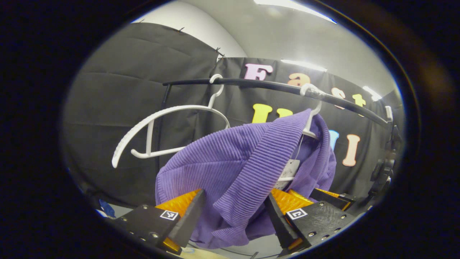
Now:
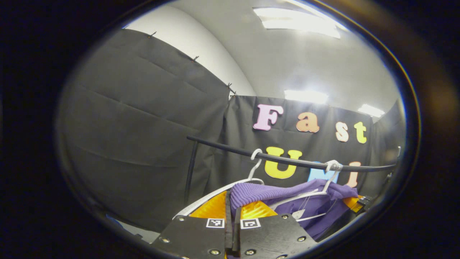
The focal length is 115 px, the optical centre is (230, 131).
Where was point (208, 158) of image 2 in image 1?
[192, 117]
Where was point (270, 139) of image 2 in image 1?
[257, 96]
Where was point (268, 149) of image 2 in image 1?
[255, 106]
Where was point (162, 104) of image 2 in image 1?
[145, 67]
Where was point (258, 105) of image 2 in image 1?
[246, 64]
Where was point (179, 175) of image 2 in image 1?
[162, 135]
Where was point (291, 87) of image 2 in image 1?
[287, 56]
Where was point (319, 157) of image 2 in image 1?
hidden
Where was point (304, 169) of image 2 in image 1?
hidden
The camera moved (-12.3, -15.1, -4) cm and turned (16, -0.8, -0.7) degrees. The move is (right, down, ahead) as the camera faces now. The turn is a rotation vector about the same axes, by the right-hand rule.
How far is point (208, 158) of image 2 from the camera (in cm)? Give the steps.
Match in image 1: (192, 117)
Lens distortion: too large to triangulate
Estimated depth ~ 103.8 cm
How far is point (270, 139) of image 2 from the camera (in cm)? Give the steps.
Match in image 1: (257, 96)
Lens distortion: too large to triangulate
Estimated depth ~ 104.2 cm
